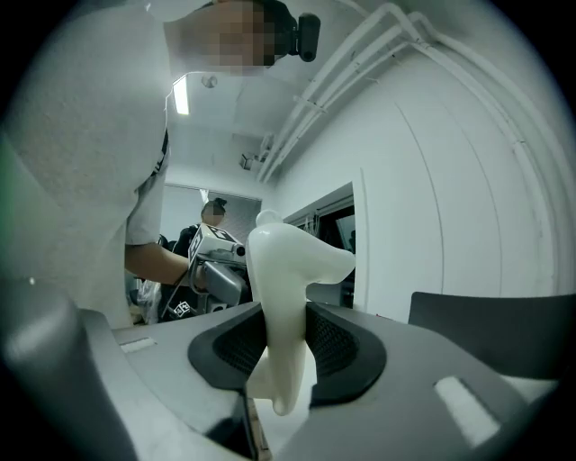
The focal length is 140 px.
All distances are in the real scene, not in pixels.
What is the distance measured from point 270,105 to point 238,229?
7.088 feet

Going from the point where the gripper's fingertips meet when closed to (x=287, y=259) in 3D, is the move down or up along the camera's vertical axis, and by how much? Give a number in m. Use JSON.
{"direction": "up", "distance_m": 0.032}

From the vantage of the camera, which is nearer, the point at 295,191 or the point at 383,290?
the point at 383,290

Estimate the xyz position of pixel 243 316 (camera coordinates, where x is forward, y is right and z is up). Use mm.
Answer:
(72, -27, -53)

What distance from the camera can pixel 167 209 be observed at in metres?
2.100

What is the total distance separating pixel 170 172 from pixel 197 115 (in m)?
1.185

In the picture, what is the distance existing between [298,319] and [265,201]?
2754 mm

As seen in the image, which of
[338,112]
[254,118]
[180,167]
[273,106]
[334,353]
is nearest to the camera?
[334,353]

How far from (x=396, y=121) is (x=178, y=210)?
10.721 ft

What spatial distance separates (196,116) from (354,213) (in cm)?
290.5

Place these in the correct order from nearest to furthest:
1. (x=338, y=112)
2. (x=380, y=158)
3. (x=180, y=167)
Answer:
(x=380, y=158) < (x=338, y=112) < (x=180, y=167)

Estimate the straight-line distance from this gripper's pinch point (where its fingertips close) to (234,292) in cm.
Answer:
4.9

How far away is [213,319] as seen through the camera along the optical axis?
6.3 cm

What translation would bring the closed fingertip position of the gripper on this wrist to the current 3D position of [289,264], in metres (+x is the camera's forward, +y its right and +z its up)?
(-0.015, 0.008, 0.029)

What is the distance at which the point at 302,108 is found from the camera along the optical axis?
1.181 metres

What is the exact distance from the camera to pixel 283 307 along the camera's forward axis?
0.087 m

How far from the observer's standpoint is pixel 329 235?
166.0 cm

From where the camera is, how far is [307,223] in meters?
1.800

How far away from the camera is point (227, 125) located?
192.6 cm

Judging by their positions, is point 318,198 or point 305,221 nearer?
point 318,198

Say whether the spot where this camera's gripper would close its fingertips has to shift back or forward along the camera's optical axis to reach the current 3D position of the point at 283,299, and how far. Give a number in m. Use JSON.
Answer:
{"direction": "back", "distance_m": 0.018}

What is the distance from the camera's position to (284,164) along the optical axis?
254.2 cm

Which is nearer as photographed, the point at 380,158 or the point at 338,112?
the point at 380,158

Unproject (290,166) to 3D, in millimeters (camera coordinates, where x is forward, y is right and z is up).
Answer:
(2269, 32, 1120)

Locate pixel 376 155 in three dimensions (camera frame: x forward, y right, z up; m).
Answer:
(0.822, 0.645, 0.544)

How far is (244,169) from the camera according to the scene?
2597 mm

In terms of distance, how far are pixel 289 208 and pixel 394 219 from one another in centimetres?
152.3
